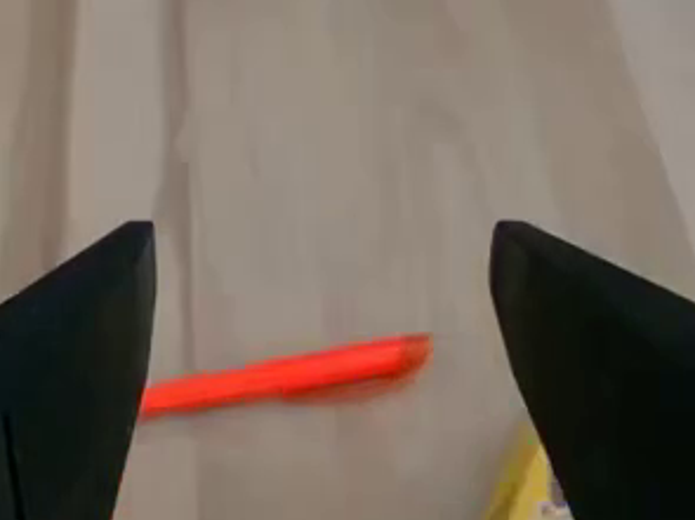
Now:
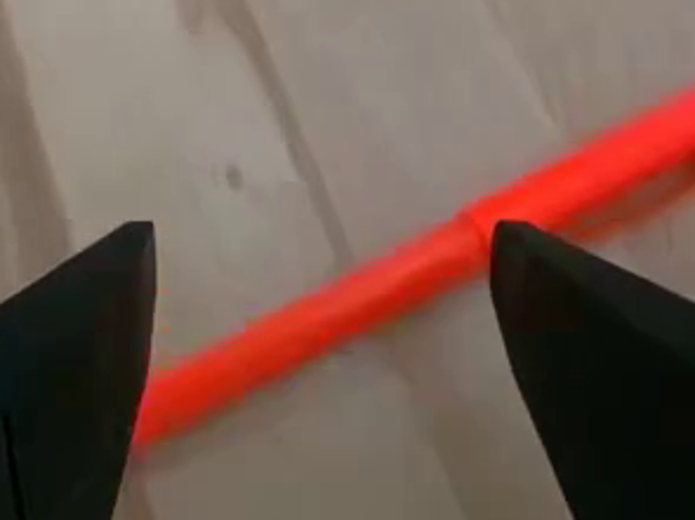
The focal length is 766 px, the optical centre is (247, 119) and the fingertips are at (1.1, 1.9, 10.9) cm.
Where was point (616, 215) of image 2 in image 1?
[335, 393]
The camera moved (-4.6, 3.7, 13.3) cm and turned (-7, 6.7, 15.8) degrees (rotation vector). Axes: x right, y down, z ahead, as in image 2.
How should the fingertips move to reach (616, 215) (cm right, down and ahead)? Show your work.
Same point in image 1: (335, 393)
Lens distortion: small
Corrected for the turn = (335, 393) rotated by (7, -6.7, -15.8) degrees = (300, 270)
Shift in x = 300 - 616 = -316 px
Pixels from centre = 300 - 247 = 53 px
Depth = (focal length · move right - pixels from centre · move ahead) / shift = (766 · (-4.6) - 53 · 13.3) / (-316) = (-3523.6 - 704.9) / (-316) = -4228.5 / (-316) = 13.4 cm
Right of the camera = (x - centre x) · depth / focal length = (616 - 247) · 13.4 / 766 = 6.5 cm
Down from the camera = (y - centre y) · depth / focal length = (215 - 119) · 13.4 / 766 = 1.7 cm
From the fingertips = (right, down, depth) - fingertips = (6.5, 1.7, 13.4) - (1.1, 1.9, 10.9) = (5.4, -0.2, 2.5) cm
Between the fingers? no
